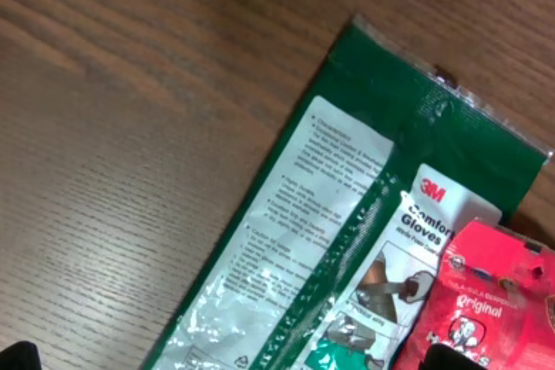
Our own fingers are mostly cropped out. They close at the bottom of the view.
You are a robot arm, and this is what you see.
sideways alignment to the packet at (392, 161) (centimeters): 9 right
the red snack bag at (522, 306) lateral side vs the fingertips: right
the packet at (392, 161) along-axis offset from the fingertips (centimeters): 16
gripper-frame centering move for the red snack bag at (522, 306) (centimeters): 16 right, then 9 down
